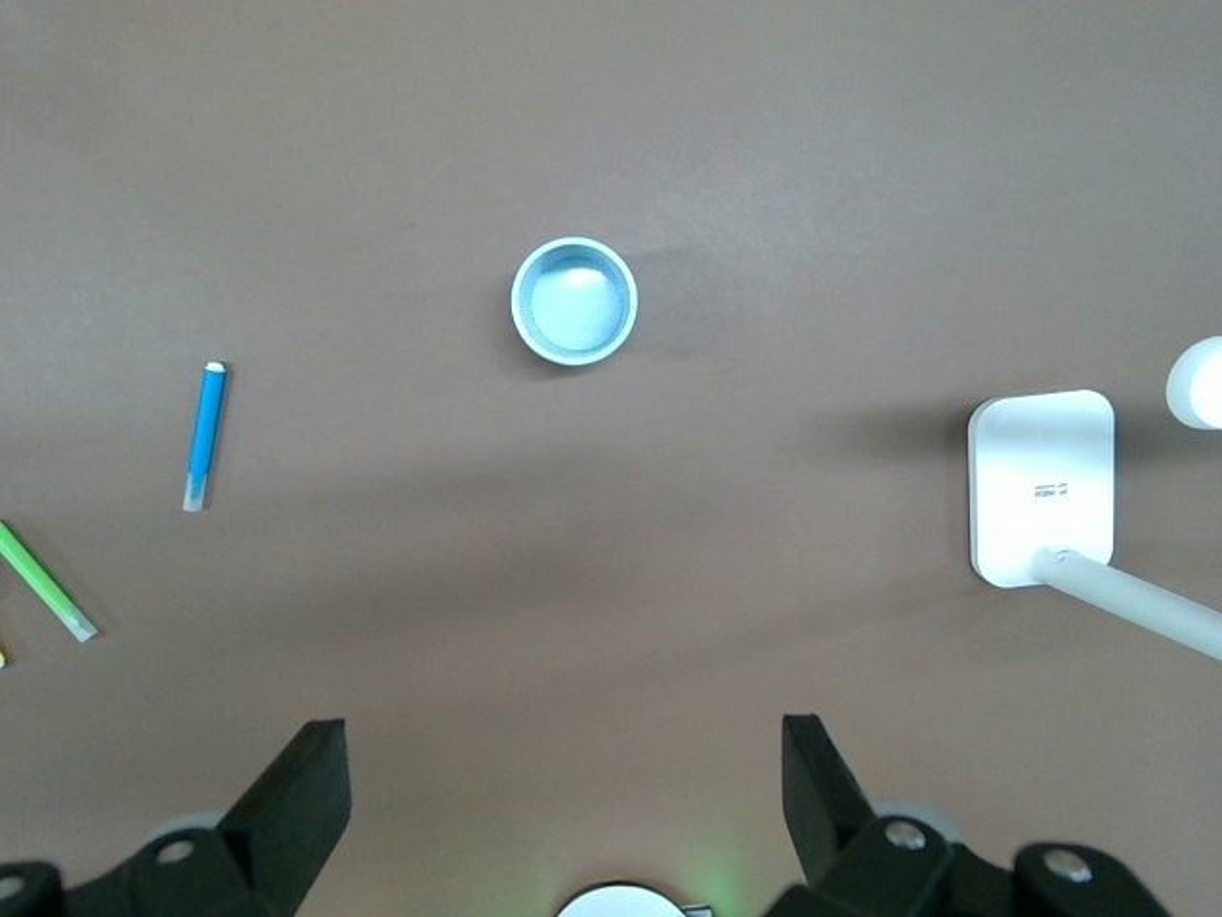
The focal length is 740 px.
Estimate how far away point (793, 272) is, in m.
0.62
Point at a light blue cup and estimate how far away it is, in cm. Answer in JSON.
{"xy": [575, 287], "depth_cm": 60.7}
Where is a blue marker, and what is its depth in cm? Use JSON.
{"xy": [214, 373], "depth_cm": 62.5}
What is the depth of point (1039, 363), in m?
0.63
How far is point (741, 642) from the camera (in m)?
0.67
